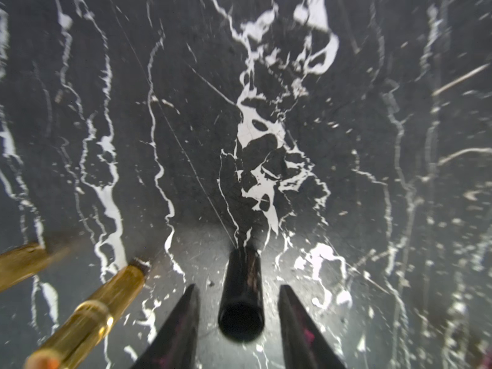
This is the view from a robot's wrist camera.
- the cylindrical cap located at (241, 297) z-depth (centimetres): 8.8
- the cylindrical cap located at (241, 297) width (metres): 0.019
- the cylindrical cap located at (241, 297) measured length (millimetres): 49
